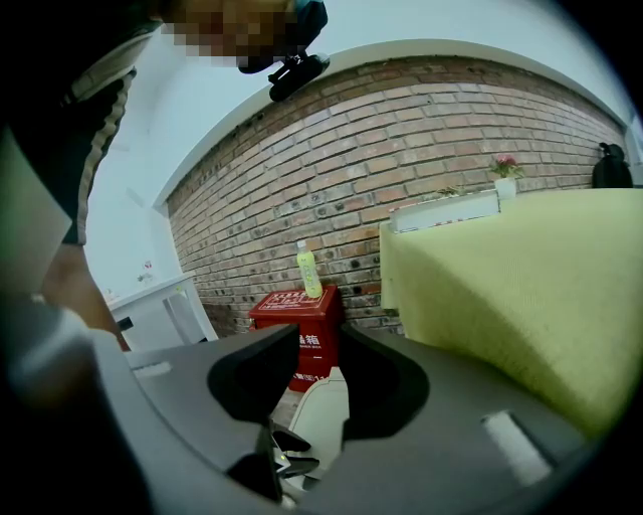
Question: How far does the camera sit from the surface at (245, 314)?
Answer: 35.1 in

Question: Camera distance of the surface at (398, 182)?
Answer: 19.4 in

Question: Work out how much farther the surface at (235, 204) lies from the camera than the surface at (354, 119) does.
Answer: 9.9 in

